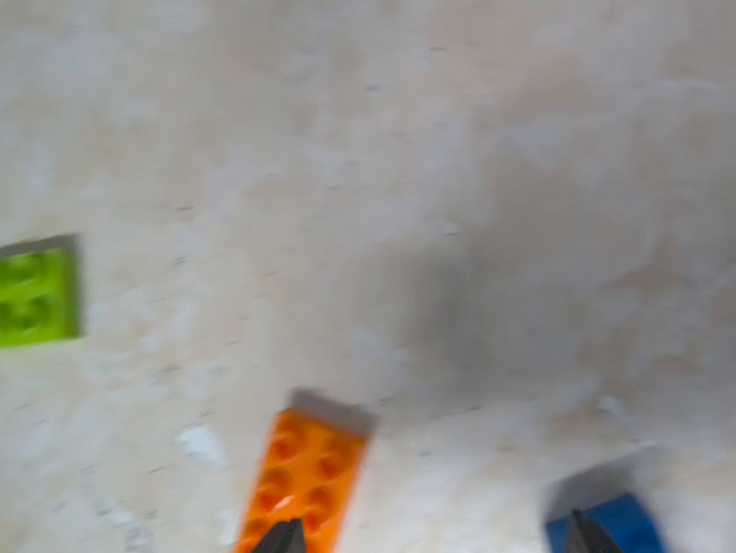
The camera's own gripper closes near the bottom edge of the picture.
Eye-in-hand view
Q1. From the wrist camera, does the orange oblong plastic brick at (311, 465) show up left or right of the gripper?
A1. left

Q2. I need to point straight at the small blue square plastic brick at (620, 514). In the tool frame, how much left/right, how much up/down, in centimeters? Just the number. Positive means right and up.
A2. (6.0, -2.8)

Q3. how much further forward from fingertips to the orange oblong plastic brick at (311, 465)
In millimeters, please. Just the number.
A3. 41

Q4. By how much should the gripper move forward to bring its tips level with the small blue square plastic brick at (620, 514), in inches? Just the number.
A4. 1.2

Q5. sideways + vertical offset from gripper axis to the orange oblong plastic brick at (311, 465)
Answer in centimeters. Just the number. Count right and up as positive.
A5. (-3.4, -2.1)

